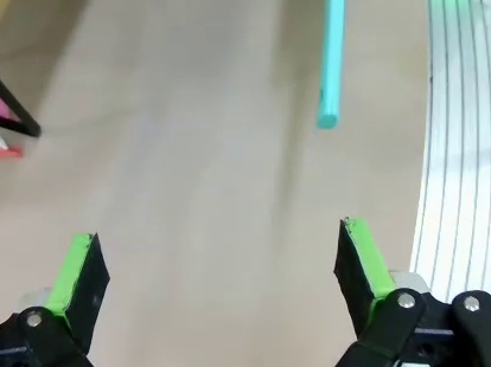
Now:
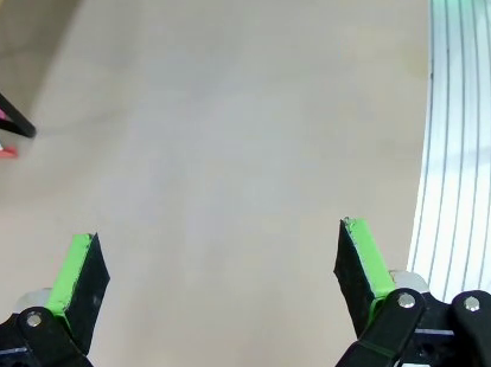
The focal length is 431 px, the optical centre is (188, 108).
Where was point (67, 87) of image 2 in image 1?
[72, 87]
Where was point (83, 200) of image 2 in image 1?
[88, 198]
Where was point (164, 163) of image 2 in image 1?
[168, 162]
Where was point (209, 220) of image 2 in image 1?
[213, 218]
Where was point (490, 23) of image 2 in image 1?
[488, 27]
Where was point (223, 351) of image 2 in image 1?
[228, 348]
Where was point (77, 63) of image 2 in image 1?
[82, 64]
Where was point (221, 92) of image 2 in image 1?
[224, 93]
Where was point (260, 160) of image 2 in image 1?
[263, 158]
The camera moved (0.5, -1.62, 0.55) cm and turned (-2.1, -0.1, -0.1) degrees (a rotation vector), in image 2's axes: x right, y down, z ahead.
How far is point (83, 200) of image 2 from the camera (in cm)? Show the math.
Match in image 1: (88, 198)
Lens distortion: small
With the camera's turn undone = (88, 198) rotated by (2.1, 0.1, 0.1) degrees = (89, 181)
Disparity in y = 181 − 200 = -19 px
Pixels from centre = 181 − 108 = 73 px
Depth = (focal length × move down − pixels from centre × move ahead) / disparity = (431 × (-1.62) − 73 × 0.55) / (-19) = (-698.22 − 40.15) / (-19) = -738.37 / (-19) = 38.9 cm
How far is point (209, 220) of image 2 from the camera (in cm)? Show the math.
Match in image 1: (213, 218)
Lens distortion: small
With the camera's turn undone = (213, 218) rotated by (2.1, 0.1, 0.1) degrees = (213, 201)
Disparity in y = 201 − 220 = -19 px
Pixels from centre = 201 − 108 = 93 px
Depth = (focal length × move down − pixels from centre × move ahead) / disparity = (431 × (-1.62) − 93 × 0.55) / (-19) = (-698.22 − 51.15) / (-19) = -749.37 / (-19) = 39.4 cm
